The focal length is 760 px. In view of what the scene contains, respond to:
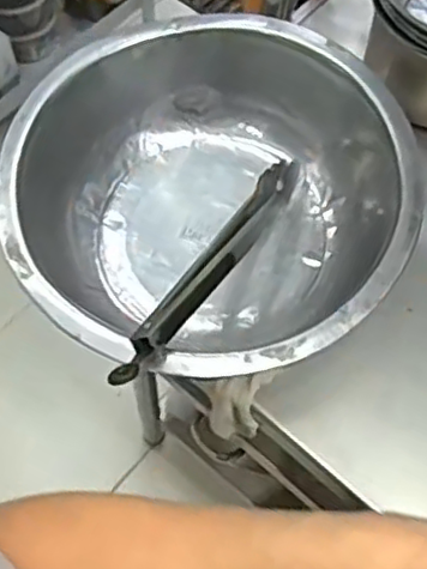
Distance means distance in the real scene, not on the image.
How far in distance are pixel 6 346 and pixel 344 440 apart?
1.07 meters

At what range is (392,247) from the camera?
1.982 ft

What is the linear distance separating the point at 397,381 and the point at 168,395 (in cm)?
69.0

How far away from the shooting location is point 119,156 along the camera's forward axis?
0.77 metres

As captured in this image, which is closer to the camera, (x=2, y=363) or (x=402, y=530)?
(x=402, y=530)

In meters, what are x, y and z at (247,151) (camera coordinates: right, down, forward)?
(0.036, -0.143, 0.802)

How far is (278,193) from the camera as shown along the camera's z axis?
70.0 cm

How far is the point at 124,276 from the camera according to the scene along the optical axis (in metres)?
0.74

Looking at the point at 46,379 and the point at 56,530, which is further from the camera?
the point at 46,379

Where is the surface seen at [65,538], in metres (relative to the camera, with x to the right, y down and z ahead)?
(-0.068, 0.116, 0.363)

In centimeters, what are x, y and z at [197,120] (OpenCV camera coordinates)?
(-1.7, -17.3, 78.7)

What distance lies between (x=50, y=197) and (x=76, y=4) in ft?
3.89

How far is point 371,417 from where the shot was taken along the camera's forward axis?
71.2cm

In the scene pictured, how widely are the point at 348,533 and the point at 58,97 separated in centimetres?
48.4

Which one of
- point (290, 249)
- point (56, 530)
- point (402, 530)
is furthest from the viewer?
point (290, 249)

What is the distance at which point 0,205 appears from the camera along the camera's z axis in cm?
62.6

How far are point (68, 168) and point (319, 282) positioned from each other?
0.853ft

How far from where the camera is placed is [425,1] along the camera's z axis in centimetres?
79.3

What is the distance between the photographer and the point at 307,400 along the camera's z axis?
70.6 cm

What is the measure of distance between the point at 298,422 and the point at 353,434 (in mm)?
53

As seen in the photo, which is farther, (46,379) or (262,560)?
(46,379)

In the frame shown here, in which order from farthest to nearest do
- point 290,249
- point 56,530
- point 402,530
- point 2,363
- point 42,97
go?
point 2,363 → point 290,249 → point 42,97 → point 56,530 → point 402,530

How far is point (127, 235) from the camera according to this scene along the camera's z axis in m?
0.75
